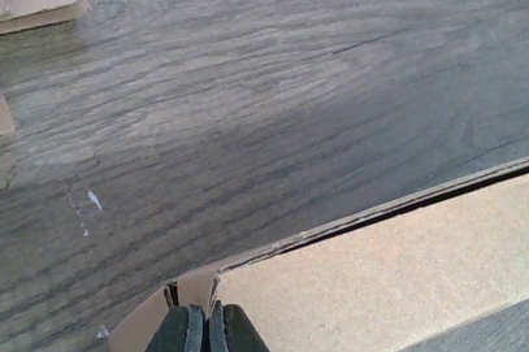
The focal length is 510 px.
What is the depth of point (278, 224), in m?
0.272
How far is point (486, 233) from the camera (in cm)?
13.9
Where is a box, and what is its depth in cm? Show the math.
Position in the image: (348, 291)
Endpoints: (352, 217), (398, 349)
Size in pixels = √((398 − 352)² + (349 − 217)²) = 140 px
Physical size ≈ 3.4 cm
Distance = focal length × physical size ÷ size in pixels = 510 × 3.4 ÷ 140 = 12.4 cm
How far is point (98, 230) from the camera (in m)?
0.247
